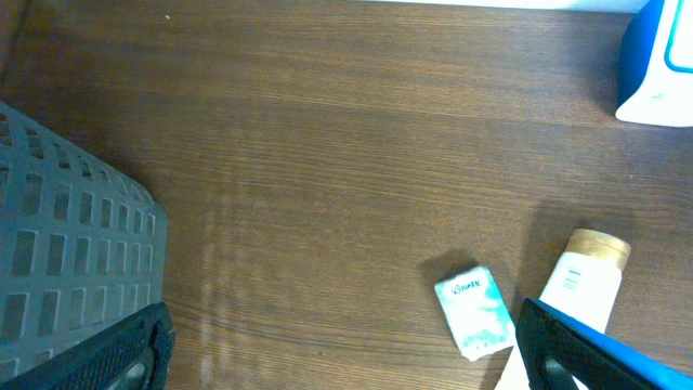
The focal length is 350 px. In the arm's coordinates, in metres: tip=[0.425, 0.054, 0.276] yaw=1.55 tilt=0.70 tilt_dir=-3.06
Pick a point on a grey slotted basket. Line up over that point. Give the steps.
Grey slotted basket: at (82, 218)
Spot straight below the gripper: (369, 292)
Gap right in the image: about -0.209 m
Gap up in the image: about 0.054 m
Image right, in the arm's axes = (cos(yaw), sin(yaw)) = (cos(1.55), sin(1.55)) = (0.021, 1.000)
Image up, in the arm's axes = (-sin(yaw), cos(yaw)) = (-1.000, 0.021)
Move = gap right * image right + gap up * image up = -0.209 * (0.021, 1.000) + 0.054 * (-1.000, 0.021) = (-0.058, -0.208) m
Goal = tip + move = (0.425, 0.054) + (-0.058, -0.208) = (0.367, -0.154) m
Distance to move = sqrt((-0.058)^2 + (-0.208)^2) = 0.216 m
Already lined up (within 0.02 m)? 0.216 >= 0.02, so no
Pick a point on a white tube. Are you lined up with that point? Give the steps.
White tube: at (583, 285)
Spot straight below the gripper: (369, 292)
Gap right in the image: about 0.197 m
Gap up in the image: about 0.009 m
Image right, in the arm's axes = (cos(yaw), sin(yaw)) = (cos(1.55), sin(1.55)) = (0.021, 1.000)
Image up, in the arm's axes = (-sin(yaw), cos(yaw)) = (-1.000, 0.021)
Move = gap right * image right + gap up * image up = 0.197 * (0.021, 1.000) + 0.009 * (-1.000, 0.021) = (-0.005, 0.197) m
Goal = tip + move = (0.425, 0.054) + (-0.005, 0.197) = (0.420, 0.251) m
Distance to move = sqrt((-0.005)^2 + 0.197^2) = 0.197 m
Lined up (within 0.02 m)? 0.197 >= 0.02, so no
